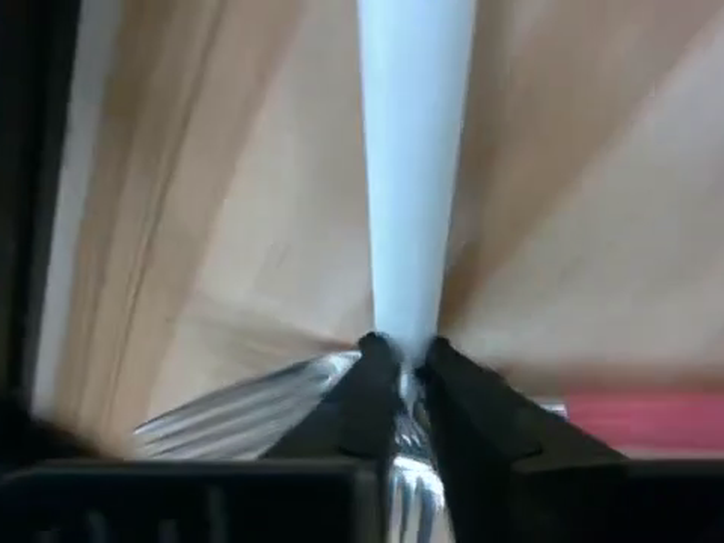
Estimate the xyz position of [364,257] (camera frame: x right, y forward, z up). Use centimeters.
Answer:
(0.0, 9.6, 0.3)

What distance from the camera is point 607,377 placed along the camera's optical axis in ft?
0.325

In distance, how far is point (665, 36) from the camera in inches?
2.63

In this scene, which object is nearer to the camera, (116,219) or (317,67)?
(317,67)

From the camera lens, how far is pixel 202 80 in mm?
84

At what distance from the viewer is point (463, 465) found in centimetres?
7.4

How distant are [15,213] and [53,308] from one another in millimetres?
32

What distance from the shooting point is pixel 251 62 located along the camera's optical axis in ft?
0.264

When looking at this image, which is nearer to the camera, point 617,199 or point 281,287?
point 617,199

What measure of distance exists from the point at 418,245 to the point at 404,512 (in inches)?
2.95

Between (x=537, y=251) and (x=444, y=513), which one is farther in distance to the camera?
(x=444, y=513)

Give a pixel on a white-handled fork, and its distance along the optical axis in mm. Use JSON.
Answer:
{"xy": [414, 166], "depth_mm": 79}

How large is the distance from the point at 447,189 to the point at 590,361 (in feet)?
0.158

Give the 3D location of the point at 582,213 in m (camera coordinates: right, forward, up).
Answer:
(0.038, 0.082, 0.010)

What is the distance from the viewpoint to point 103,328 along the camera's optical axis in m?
0.123

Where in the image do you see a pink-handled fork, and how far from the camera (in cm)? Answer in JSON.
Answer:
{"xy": [699, 423], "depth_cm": 9.9}

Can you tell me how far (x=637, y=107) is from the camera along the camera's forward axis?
0.072m

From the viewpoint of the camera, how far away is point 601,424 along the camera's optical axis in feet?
0.343

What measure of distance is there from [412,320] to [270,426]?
53 millimetres
